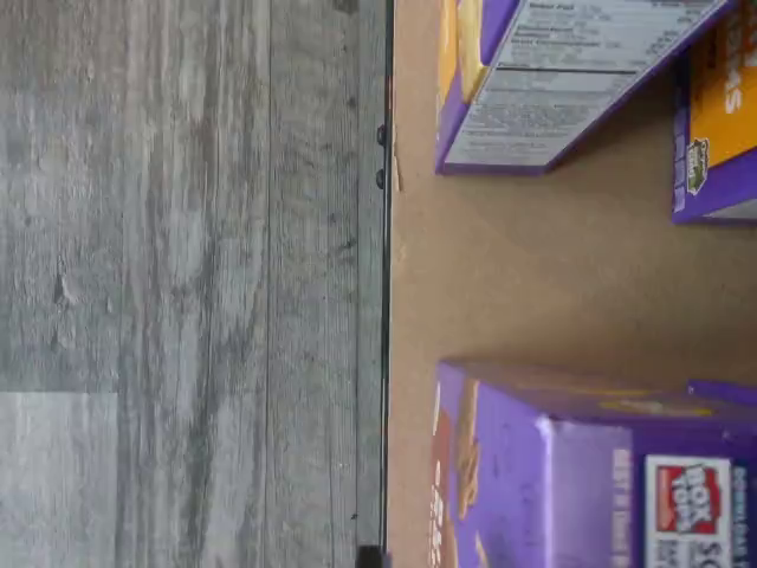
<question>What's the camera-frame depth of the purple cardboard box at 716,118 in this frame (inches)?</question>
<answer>It's about 10.7 inches away.</answer>
